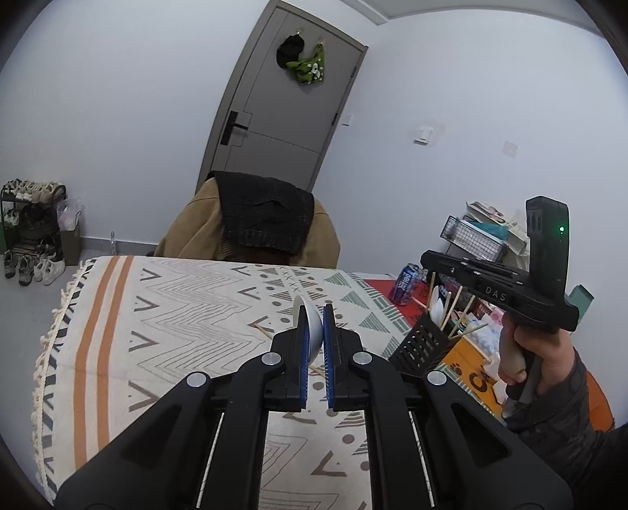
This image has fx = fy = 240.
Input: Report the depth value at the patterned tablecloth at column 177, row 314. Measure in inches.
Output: 12.9 inches.
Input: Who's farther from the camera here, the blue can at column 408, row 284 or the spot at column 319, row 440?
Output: The blue can at column 408, row 284.
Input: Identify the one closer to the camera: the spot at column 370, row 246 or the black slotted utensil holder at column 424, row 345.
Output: The black slotted utensil holder at column 424, row 345.
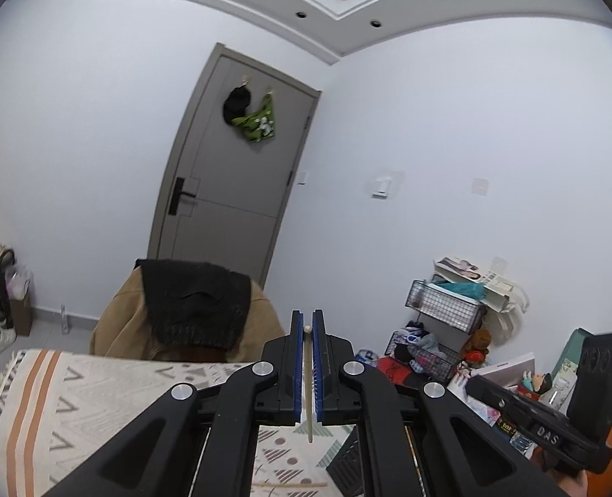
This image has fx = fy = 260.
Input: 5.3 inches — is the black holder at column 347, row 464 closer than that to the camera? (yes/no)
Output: No.
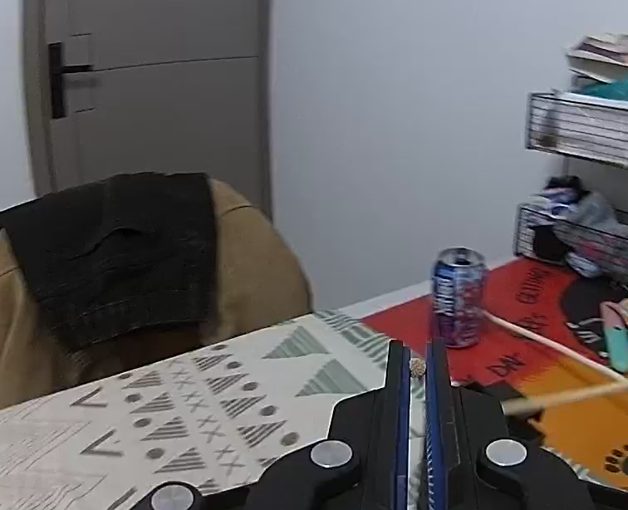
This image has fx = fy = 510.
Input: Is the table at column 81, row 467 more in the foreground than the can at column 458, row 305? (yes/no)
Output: Yes.
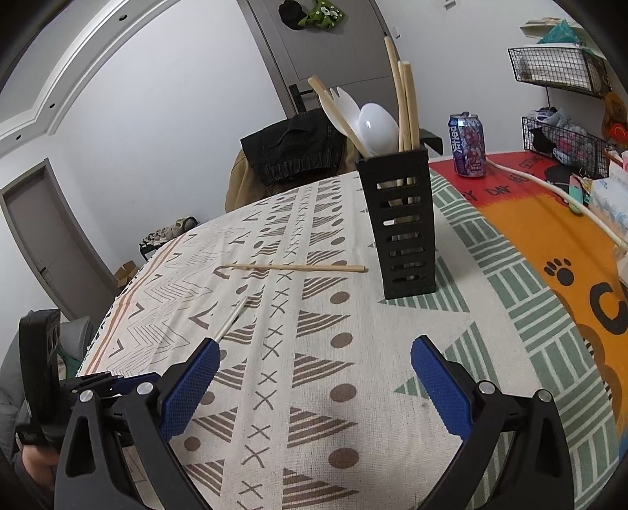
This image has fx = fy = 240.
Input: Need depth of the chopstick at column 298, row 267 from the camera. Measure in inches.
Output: 10.8 inches.
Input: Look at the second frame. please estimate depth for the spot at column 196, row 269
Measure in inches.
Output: 25.9 inches.
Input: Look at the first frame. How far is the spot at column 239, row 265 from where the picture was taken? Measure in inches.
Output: 20.9 inches.
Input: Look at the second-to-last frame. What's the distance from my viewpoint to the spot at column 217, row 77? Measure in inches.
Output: 67.8 inches.
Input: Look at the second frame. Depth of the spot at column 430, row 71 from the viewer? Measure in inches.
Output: 39.2 inches.
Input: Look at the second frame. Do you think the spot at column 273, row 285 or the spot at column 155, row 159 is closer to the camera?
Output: The spot at column 155, row 159.
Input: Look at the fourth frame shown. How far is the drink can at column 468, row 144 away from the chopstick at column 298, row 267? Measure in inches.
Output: 13.5 inches.
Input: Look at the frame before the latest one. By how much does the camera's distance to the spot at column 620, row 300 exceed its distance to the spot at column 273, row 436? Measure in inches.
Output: 8.1 inches.
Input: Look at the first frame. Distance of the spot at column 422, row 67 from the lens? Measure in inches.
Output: 41.1 inches.
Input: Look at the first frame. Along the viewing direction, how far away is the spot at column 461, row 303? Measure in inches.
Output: 29.7 inches.
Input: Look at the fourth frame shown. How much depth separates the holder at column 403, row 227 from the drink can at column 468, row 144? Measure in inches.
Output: 5.6 inches.
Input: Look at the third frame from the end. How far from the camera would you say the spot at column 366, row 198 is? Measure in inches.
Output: 49.6 inches.
